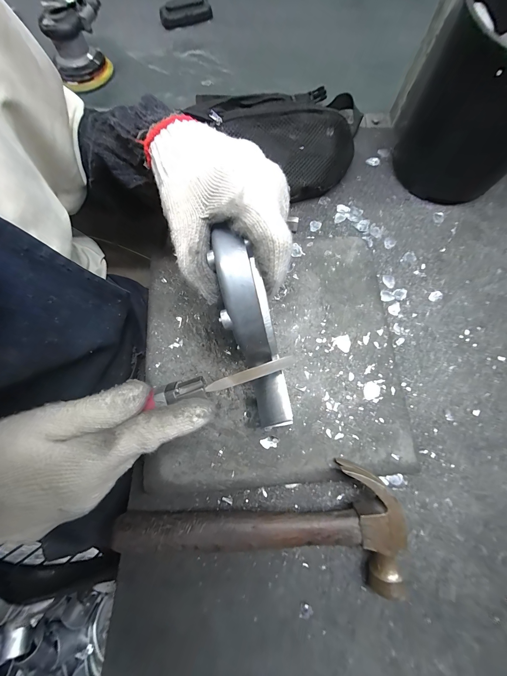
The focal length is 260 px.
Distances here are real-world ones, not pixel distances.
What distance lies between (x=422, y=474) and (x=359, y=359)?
0.151 metres

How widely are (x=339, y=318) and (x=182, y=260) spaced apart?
0.212 meters

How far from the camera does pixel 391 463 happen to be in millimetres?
278

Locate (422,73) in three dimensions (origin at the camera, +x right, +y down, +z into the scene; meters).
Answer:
(0.258, -0.404, 0.396)

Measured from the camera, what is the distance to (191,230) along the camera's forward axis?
184 millimetres

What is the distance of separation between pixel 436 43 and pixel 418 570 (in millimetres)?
661

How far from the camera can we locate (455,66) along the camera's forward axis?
31.0cm

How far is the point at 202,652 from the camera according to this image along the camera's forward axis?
0.259 m

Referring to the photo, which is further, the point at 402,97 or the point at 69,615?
the point at 69,615

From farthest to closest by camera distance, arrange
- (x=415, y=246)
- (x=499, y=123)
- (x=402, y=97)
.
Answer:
(x=402, y=97) → (x=415, y=246) → (x=499, y=123)

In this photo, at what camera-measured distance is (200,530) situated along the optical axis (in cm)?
25.8

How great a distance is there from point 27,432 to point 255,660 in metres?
0.310

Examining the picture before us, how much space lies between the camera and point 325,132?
0.384m

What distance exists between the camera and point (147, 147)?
0.201 metres

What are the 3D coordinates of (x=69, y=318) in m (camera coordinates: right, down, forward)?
(-0.163, -0.017, 0.230)

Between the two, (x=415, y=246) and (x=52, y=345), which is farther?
(x=415, y=246)

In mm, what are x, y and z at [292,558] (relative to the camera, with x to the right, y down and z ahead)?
(43, 239, 281)

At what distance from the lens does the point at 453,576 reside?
275 mm

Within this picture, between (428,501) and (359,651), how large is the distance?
0.527 feet

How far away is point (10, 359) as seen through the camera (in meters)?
0.179

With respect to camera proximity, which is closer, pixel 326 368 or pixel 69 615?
pixel 326 368

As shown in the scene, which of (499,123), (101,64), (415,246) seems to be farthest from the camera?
(101,64)

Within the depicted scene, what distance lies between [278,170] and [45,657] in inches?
43.64
